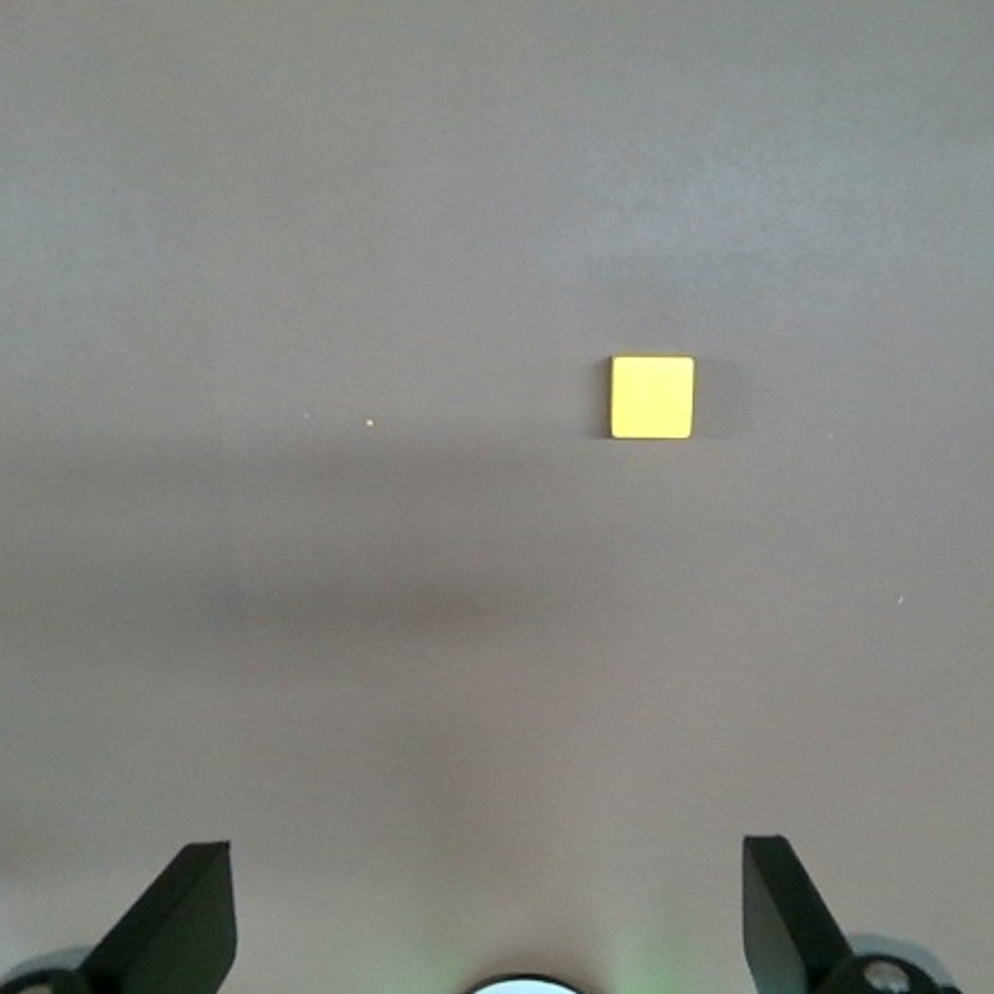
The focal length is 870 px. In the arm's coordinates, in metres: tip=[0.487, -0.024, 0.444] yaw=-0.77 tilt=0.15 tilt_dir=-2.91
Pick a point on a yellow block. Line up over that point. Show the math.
Yellow block: at (653, 389)
Going straight down, the gripper lands at: (575, 471)
Offset right in the image: about 0.050 m
Offset up in the image: about 0.059 m
Image right, in the arm's axes = (cos(yaw), sin(yaw)) = (cos(-0.77), sin(-0.77)) = (0.718, -0.696)
Image up, in the arm's axes = (-sin(yaw), cos(yaw)) = (0.696, 0.718)
Move = offset right * image right + offset up * image up = 0.050 * (0.718, -0.696) + 0.059 * (0.696, 0.718) = (0.077, 0.008) m
New position = tip + move = (0.487, -0.024) + (0.077, 0.008) = (0.564, -0.016) m
Distance to move = sqrt(0.077^2 + 0.008^2) = 0.077 m
Lined up before moving (within 0.02 m)? 0.077 >= 0.02, so no
